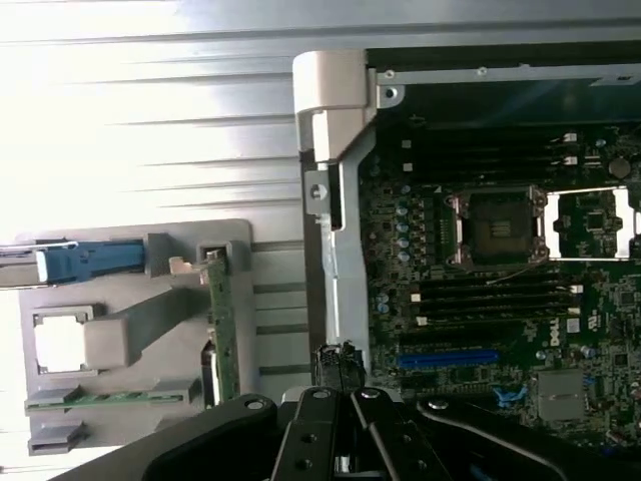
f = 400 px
What distance separates pixel <175, 294> from pixel <195, 111> (cm)?
Answer:
About 17.0cm.
Compare the depth of pixel <341, 187> and pixel <175, 294>; which is closer to the camera?
Answer:
Pixel <341, 187> is in front.
Who's closer to the camera, pixel <345, 300> or pixel <593, 309>?
Answer:
The closer one is pixel <345, 300>.
Next: depth of pixel <502, 392> minus depth of pixel <248, 402>. Give it in cm.
Answer:
Looks like 26.3cm.
